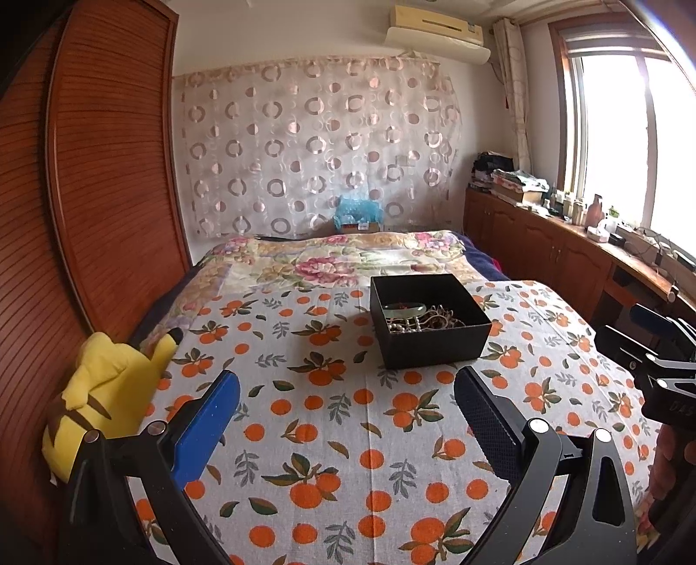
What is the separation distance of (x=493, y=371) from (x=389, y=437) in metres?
0.16

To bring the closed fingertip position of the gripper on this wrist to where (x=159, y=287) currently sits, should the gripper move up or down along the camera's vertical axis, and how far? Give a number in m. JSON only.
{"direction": "up", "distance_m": 0.071}

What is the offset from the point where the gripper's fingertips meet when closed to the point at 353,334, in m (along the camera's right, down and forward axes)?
(0.008, 0.018, 0.226)

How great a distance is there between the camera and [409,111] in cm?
170.4

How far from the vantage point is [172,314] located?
0.75 metres

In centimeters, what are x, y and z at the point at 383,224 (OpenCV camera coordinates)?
(29.5, -58.5, 215.1)

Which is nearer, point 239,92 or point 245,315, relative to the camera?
point 245,315

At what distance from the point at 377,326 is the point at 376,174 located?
194.3cm

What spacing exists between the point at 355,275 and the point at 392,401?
2.878 feet

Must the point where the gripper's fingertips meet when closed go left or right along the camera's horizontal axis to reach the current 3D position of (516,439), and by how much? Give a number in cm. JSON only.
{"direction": "right", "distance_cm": 5.0}

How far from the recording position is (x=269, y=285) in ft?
3.48

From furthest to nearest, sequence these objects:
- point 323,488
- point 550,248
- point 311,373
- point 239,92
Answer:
point 239,92
point 550,248
point 311,373
point 323,488

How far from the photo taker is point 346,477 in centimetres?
19.1

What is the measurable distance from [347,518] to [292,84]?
226.4 cm

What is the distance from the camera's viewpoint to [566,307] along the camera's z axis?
393 millimetres

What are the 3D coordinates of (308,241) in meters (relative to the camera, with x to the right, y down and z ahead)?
(-0.219, -0.301, 1.455)

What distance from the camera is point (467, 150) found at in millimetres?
1886

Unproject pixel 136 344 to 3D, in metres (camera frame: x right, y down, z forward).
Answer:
(-0.660, 0.153, 0.637)

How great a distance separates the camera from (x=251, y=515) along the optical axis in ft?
0.50

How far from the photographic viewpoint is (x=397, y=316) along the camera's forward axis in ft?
1.11

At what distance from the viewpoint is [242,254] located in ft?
4.21

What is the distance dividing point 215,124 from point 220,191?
22.65 inches

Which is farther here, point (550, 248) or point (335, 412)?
point (550, 248)

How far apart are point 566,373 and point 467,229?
2172mm

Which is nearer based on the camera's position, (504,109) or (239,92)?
(239,92)

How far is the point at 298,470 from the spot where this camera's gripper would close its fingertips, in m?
0.14

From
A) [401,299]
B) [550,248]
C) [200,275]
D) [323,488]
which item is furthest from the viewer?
[550,248]
